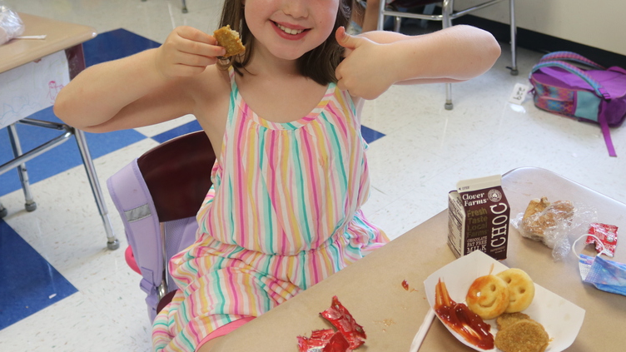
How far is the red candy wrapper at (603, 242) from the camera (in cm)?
97.1
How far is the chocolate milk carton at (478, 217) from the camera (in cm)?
92.1
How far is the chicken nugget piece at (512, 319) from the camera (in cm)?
80.6
